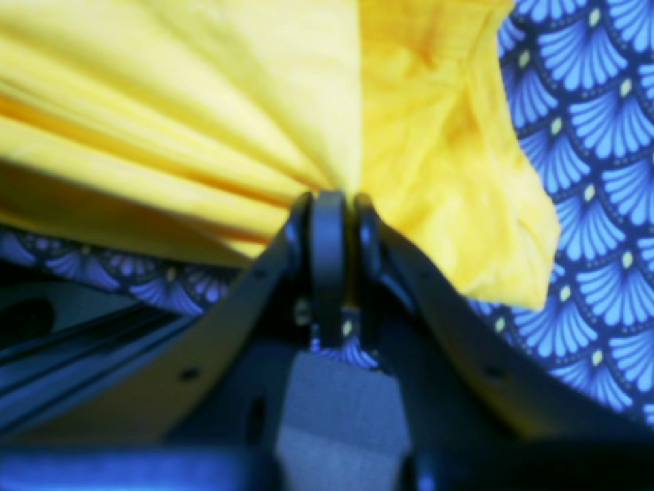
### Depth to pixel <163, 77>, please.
Estimated at 12.2 centimetres.

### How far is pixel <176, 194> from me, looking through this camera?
12.9 centimetres or so.

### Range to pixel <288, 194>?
Close to 12.5 centimetres.

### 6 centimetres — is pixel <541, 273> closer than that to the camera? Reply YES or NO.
NO

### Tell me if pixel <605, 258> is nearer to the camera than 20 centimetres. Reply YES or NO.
YES

